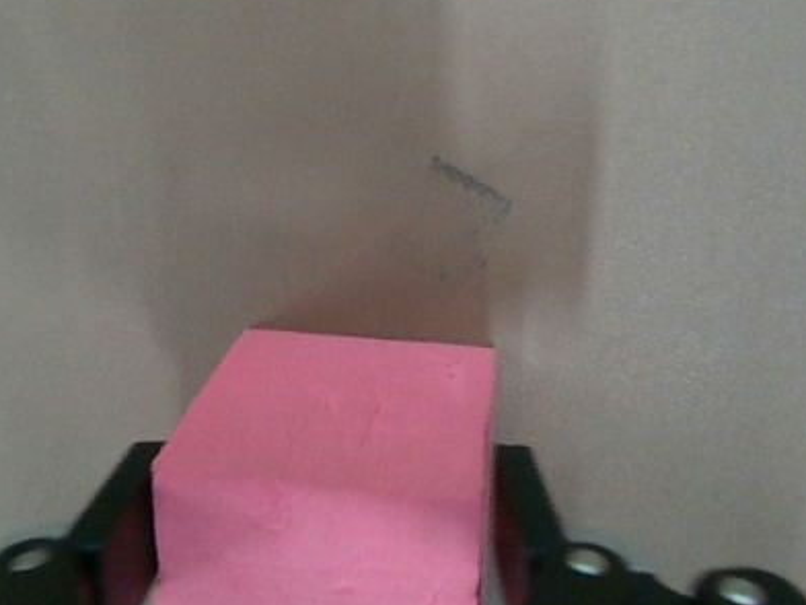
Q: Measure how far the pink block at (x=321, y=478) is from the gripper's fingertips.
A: Approx. 3.8 cm.
